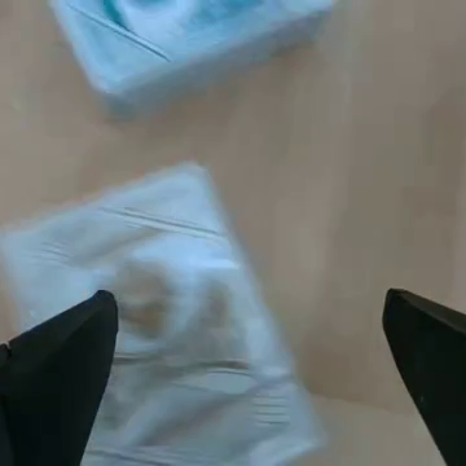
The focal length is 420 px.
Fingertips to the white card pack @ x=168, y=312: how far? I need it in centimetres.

2.9 centimetres

